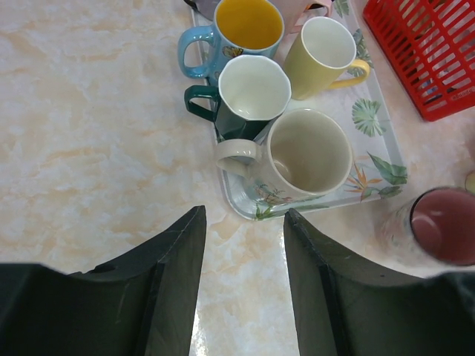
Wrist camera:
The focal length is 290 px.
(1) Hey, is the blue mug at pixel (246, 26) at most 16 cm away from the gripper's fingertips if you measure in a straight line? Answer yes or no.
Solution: No
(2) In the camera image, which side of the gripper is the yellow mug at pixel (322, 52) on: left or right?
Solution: right
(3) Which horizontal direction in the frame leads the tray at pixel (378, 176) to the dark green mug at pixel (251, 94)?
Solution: left
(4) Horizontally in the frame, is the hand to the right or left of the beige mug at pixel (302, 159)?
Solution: left
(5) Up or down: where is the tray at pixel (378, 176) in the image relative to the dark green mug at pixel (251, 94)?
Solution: down
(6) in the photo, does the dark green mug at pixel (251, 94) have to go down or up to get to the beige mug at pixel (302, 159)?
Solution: down
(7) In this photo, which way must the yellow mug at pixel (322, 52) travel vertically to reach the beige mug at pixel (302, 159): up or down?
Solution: down
